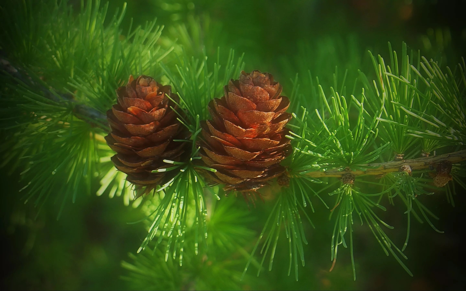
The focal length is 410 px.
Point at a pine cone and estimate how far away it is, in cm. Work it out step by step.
Location: (247, 132)
Edge pixels: (235, 189), (259, 71)
Size in pixels = sqrt((259 - 235)^2 + (189 - 71)^2) = 120 px
Real size: about 3.4 cm
Depth = focal length * real size / size in pixels = 410 * 3.4 / 120 = 11.6 cm
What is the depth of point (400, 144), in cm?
12.3
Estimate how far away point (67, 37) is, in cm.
15.1
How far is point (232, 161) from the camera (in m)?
0.117
